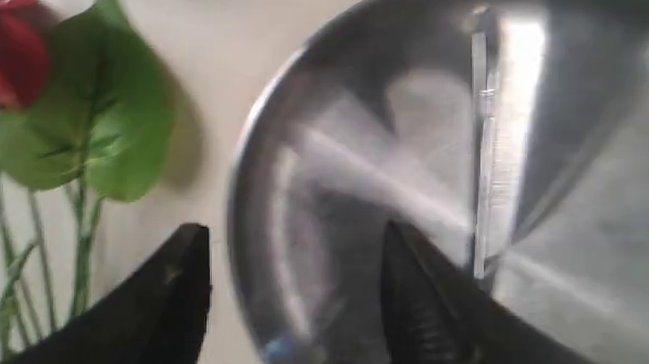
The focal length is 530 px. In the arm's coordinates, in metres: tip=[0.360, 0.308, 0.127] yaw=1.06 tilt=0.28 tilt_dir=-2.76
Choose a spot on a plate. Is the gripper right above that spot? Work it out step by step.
Plate: at (364, 136)
Where the gripper would land: (355, 140)
Error right in the picture ≈ 0.003 m
Error up in the picture ≈ 0.002 m
Picture right, in the arm's axes = (cos(yaw), sin(yaw)) = (cos(1.06), sin(1.06)) = (0.489, 0.872)
Picture up, in the arm's axes = (-sin(yaw), cos(yaw)) = (-0.872, 0.489)
Move = error right × picture right + error up × picture up = 0.003 × (0.489, 0.872) + 0.002 × (-0.872, 0.489) = (0.000, 0.004) m
New position = tip + move = (0.360, 0.308) + (0.000, 0.004) = (0.360, 0.312) m
Length of the move = √(0.000² + 0.004²) = 0.004 m
Lined up (within 0.02 m)? 0.004 < 0.02, so yes
